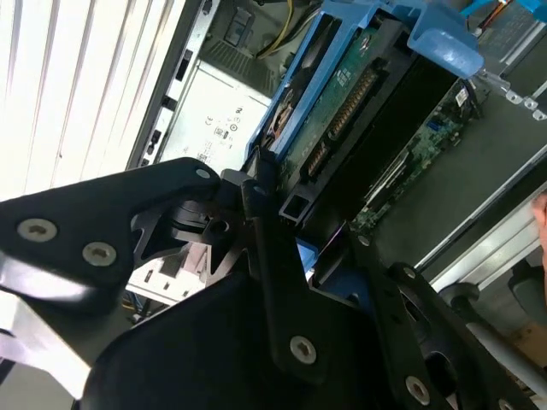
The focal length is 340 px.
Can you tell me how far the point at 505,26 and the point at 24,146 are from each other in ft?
2.068

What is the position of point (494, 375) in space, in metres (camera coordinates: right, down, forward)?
(0.056, 0.044, 0.085)

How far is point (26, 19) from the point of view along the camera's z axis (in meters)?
0.414

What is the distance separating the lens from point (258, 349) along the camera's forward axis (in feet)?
0.217

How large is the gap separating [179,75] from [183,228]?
215mm

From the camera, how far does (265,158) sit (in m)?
0.146

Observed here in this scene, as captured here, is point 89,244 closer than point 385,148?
Yes

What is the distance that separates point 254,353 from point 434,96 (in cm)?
8.4

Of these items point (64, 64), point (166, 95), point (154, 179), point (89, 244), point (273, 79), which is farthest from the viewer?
point (64, 64)

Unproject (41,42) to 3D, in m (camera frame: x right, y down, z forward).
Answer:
(-0.294, -0.206, 0.428)

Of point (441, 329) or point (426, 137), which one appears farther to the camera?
point (426, 137)

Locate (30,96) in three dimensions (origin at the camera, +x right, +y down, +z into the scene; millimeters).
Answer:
(-336, -149, 466)

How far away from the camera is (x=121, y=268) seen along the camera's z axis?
0.221 ft

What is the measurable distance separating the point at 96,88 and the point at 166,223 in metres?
0.443

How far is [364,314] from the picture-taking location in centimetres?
8.9

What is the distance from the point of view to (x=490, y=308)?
188.4cm

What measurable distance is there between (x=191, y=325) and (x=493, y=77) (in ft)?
1.173

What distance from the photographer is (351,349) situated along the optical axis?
77 millimetres

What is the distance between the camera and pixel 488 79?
1.063 ft

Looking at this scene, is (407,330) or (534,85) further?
(534,85)

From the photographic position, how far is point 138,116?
0.298 metres

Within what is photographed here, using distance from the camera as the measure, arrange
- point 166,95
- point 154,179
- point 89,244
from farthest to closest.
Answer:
point 166,95, point 154,179, point 89,244

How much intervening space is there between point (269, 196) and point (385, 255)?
0.404m
